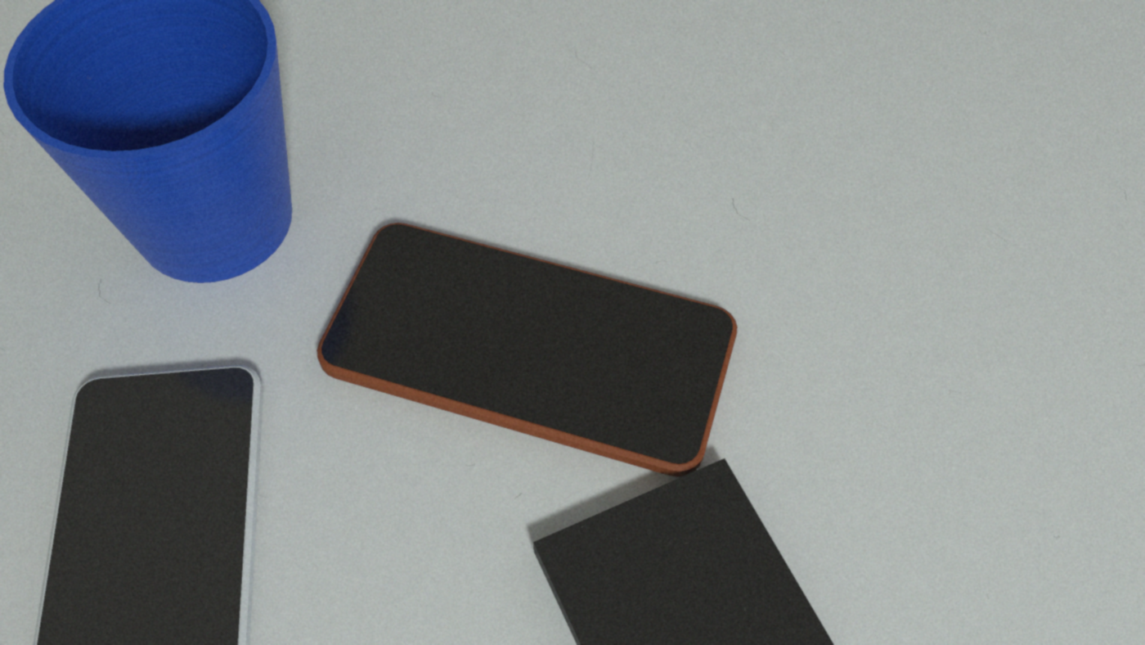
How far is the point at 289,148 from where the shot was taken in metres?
0.466

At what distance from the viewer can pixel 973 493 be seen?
1.263ft

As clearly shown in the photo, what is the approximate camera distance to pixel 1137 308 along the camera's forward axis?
16.84 inches

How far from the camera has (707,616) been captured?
351 mm

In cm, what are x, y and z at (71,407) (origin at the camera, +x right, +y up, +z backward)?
(-18.2, -3.1, -39.1)

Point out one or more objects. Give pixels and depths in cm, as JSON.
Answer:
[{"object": "cup", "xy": [157, 98], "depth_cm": 42.7}]

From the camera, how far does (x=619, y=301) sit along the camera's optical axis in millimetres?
417

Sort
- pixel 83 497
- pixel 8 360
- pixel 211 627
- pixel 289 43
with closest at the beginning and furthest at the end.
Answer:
pixel 211 627, pixel 83 497, pixel 8 360, pixel 289 43

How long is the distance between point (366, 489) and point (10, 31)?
0.296 metres

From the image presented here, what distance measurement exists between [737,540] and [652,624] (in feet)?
0.136

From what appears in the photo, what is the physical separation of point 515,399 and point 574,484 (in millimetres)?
38

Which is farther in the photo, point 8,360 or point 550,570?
point 8,360

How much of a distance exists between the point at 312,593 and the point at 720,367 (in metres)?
0.166

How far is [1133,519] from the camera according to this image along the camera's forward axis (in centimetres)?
38.1

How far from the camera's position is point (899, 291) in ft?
1.412

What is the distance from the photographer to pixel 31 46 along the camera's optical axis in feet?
1.227

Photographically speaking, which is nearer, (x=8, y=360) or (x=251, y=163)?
(x=251, y=163)

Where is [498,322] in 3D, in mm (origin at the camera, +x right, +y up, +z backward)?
(-28, 0, -411)
